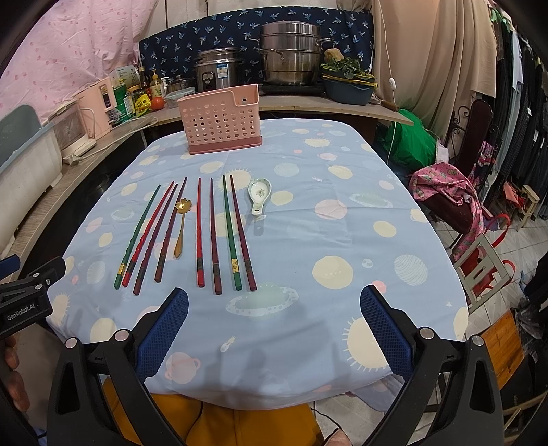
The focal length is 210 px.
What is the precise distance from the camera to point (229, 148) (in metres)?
0.474

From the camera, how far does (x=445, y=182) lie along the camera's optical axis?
2.470 feet

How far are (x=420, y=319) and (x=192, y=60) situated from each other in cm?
153.2

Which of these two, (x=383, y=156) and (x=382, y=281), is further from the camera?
(x=383, y=156)

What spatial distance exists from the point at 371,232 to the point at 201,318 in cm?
24.1

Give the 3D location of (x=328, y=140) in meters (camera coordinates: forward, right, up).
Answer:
(0.494, 0.134, 0.229)

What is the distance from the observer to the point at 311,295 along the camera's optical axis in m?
0.218

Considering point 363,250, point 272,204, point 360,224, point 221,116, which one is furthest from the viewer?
point 221,116

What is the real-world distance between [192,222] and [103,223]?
215mm

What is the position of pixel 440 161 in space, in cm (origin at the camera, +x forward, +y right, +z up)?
(78.2, 82.3, 34.3)

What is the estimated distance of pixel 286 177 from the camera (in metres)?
0.373

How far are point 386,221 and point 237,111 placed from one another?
0.375m

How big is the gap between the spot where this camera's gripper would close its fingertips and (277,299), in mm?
95

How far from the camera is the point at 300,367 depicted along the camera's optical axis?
165 mm

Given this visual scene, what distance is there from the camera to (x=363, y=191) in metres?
0.339

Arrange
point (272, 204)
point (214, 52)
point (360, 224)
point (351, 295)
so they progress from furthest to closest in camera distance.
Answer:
point (214, 52) → point (272, 204) → point (360, 224) → point (351, 295)

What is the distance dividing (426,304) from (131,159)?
100.2 centimetres

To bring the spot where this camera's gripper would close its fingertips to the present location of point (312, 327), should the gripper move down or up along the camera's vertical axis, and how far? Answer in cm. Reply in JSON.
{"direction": "down", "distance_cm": 5.9}

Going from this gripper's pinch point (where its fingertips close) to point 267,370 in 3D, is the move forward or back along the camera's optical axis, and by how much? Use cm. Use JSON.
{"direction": "forward", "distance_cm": 3.6}

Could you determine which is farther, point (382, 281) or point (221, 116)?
point (221, 116)

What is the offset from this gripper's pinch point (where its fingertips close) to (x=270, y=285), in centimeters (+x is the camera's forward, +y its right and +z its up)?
(10.0, -0.7, -2.4)

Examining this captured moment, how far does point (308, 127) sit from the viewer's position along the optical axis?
0.571 m

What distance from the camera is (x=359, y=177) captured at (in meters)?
0.370

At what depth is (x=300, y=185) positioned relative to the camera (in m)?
0.352

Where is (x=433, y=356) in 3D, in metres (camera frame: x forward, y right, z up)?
(0.049, 0.056, -0.045)

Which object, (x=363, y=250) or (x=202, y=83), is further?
(x=202, y=83)

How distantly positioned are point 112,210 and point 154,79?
101.5cm
